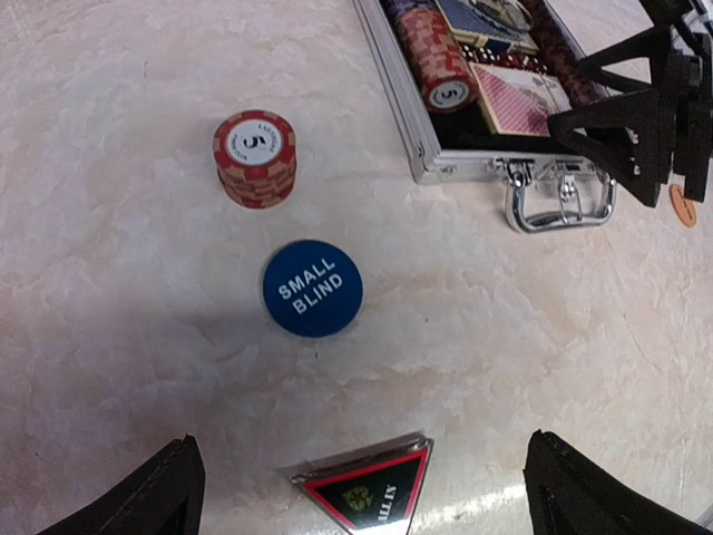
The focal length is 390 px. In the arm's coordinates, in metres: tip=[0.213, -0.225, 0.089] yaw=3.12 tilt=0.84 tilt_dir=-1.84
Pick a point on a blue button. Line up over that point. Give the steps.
Blue button: at (313, 287)
Going straight down, the gripper lands at: (315, 438)
Gap right in the picture ~ -0.003 m
Gap up in the picture ~ 0.072 m
Picture right, in the arm's axes = (cos(yaw), sin(yaw)) = (cos(3.12), sin(3.12)) = (-1.000, 0.022)
Picture up, in the arm's axes = (-sin(yaw), cos(yaw)) = (-0.022, -1.000)
Move = gap right * picture right + gap up * picture up = -0.003 * (-1.000, 0.022) + 0.072 * (-0.022, -1.000) = (0.001, -0.072) m
Target = tip + move = (0.213, -0.225) + (0.001, -0.072) = (0.214, -0.297) m
Length of the move = sqrt(0.001**2 + (-0.072)**2) = 0.072 m
Already lined up (within 0.02 m)? 0.072 >= 0.02, so no
